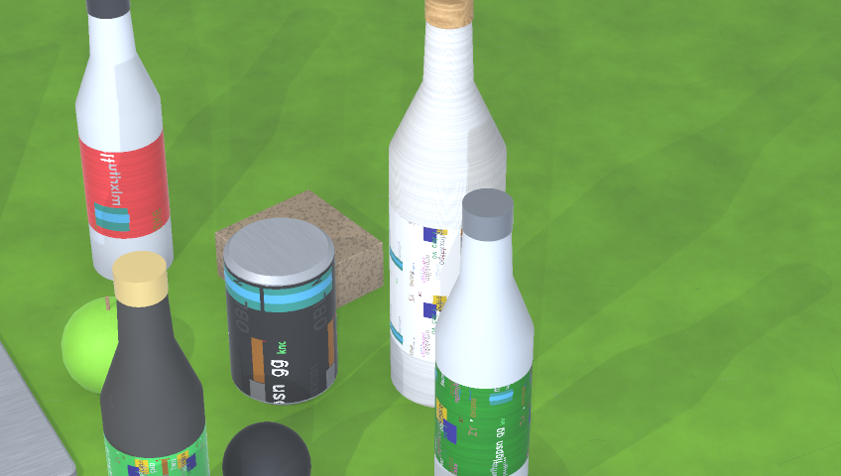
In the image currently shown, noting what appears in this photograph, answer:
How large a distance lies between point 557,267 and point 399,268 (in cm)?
21.4

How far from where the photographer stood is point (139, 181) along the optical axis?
1.483 metres

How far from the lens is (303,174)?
164.7 cm

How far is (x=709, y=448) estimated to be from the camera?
1.385m

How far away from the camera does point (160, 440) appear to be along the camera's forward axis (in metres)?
1.199

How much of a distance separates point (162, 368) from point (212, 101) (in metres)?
0.580

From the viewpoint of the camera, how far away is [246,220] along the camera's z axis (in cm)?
152.6

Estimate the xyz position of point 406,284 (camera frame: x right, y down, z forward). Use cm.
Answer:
(-0.9, 3.0, 136.9)

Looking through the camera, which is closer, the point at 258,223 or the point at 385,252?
the point at 258,223

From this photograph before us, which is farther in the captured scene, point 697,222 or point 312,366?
point 697,222

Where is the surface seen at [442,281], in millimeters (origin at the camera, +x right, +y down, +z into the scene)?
(15, 28, 1354)

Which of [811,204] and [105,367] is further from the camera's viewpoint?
[811,204]

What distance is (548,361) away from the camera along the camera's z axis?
145.9cm

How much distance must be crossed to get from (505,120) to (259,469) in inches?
19.92

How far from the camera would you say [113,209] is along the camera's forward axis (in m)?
1.494

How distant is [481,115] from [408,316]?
6.12 inches

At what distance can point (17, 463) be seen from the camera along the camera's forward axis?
1354 mm

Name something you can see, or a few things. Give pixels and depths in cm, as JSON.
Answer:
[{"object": "bottle", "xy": [151, 382], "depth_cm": 118.5}]
